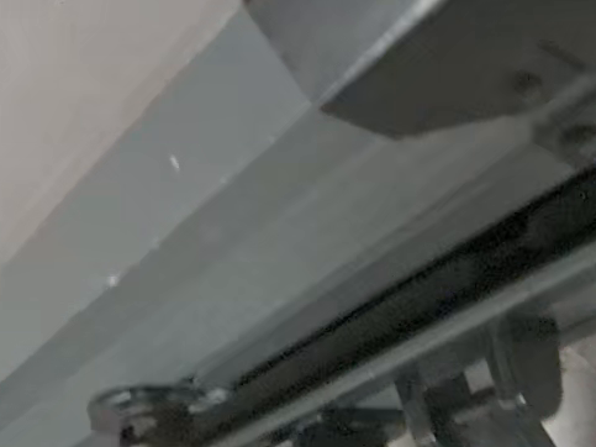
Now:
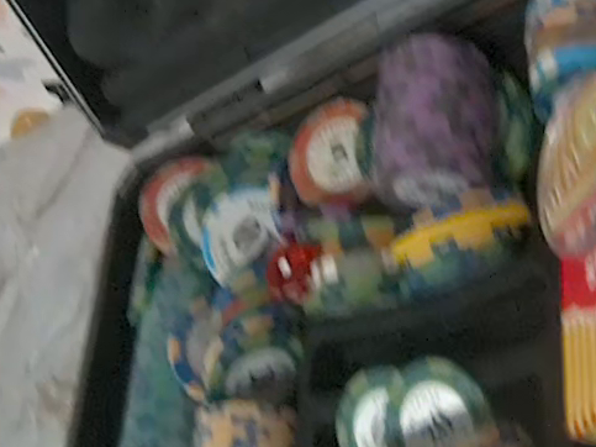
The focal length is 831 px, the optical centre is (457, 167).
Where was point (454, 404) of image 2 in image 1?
hidden
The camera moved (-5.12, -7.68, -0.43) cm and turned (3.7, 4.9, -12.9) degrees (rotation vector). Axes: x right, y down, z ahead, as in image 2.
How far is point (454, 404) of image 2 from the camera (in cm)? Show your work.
Same point in image 1: hidden, so can't triangulate
Estimated depth ≈ 25.8 cm
